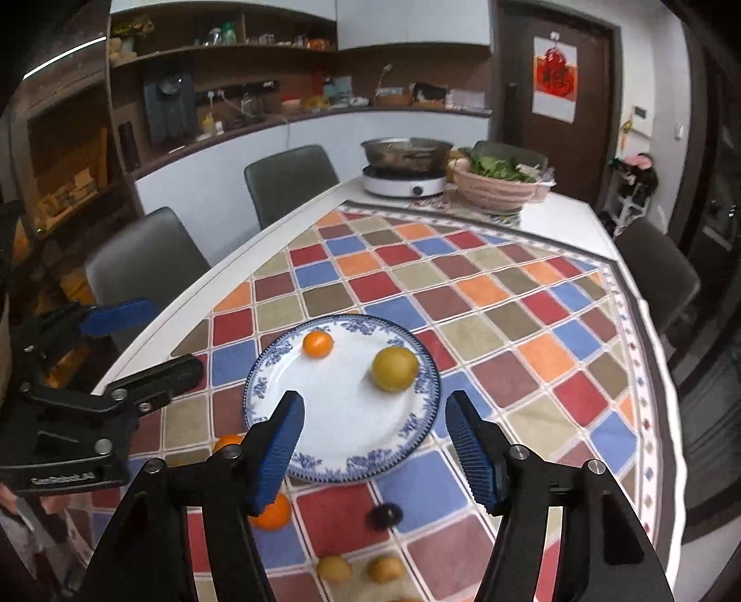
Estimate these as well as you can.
In the photo, is the yellow-green fruit at 394,368 further right or further left than the orange at 276,515?
right

To reach where the orange at 276,515 sits, must the yellow-green fruit at 394,368 move closer to the camera or farther from the camera?
closer

From what you can see, is the yellow-green fruit at 394,368 too wide to fit between fingers opened to 0.022 m? (Y/N)
Y

To end up at the blue-and-white plate at 361,429, does the orange at 276,515 have to move farther from the camera or closer to it?
farther

